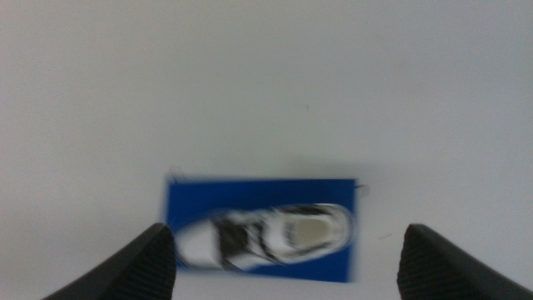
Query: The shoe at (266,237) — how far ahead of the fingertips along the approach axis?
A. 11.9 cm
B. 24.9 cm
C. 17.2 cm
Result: C. 17.2 cm
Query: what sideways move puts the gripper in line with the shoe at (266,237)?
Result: left 0.7 cm
